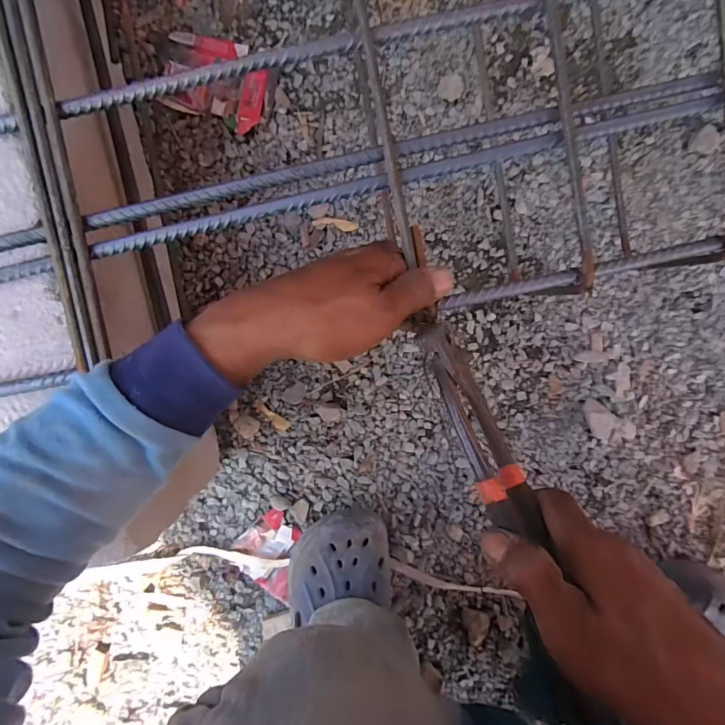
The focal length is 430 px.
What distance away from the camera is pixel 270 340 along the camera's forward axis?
0.23m

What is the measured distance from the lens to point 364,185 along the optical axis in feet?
0.91

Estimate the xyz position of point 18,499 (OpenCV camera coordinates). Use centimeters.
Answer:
(-15.6, 6.2, 19.7)

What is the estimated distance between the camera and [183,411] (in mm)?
226

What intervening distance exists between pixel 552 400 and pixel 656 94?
0.30 m

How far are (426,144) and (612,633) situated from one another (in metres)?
0.28

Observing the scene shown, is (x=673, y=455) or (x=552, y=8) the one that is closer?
(x=552, y=8)

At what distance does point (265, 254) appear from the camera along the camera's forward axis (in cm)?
47.2

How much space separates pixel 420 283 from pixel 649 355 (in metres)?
0.35

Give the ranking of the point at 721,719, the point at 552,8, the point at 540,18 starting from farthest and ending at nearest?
the point at 540,18 > the point at 552,8 > the point at 721,719

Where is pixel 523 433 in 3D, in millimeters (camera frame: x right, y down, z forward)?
(180, 79, 485)

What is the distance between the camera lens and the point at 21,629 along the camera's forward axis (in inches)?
8.50

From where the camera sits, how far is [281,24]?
1.507ft

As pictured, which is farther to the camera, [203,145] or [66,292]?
[203,145]

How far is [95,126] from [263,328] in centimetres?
29.2

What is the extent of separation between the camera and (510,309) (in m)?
0.48

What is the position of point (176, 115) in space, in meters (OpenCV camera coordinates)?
(-0.199, -0.264, 0.463)

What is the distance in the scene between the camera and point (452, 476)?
49.7 centimetres

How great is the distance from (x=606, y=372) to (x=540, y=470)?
0.13 metres

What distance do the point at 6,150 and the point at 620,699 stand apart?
0.45m

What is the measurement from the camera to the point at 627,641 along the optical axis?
0.627 ft

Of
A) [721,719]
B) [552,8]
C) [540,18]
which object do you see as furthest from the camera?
[540,18]

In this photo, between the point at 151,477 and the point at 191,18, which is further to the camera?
the point at 191,18
